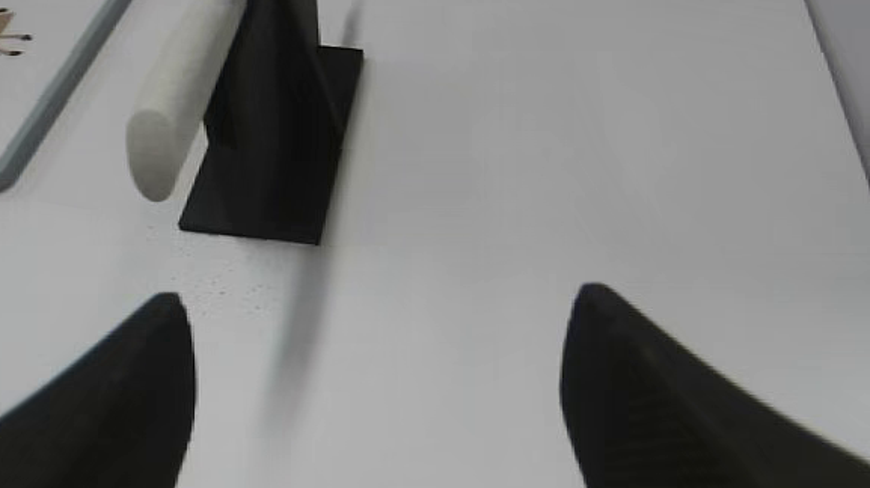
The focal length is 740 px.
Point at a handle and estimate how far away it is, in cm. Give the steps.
Location: (178, 86)
Opposite edges: (157, 59), (215, 82)
Span in pixels = sqrt((215 - 157)^2 + (82 - 59)^2) = 62 px
Real span ≈ 2.3 cm
Distance from the camera = focal length * real span / span in pixels = 740 * 2.3 / 62 = 27.5 cm
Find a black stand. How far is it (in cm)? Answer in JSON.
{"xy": [275, 122], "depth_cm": 38.7}
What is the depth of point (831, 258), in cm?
39.8
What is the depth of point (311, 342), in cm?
36.2
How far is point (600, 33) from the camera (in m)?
0.513
